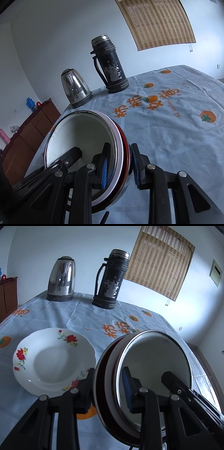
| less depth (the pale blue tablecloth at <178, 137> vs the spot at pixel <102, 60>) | the pale blue tablecloth at <178, 137> |
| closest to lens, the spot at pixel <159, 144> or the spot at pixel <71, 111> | the spot at pixel <159, 144> |
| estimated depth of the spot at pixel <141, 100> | 16 in |
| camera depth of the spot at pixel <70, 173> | 3 in |
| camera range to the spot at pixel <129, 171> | 3 in |
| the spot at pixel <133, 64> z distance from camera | 66 in |
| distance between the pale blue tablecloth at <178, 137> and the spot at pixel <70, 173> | 9 in |
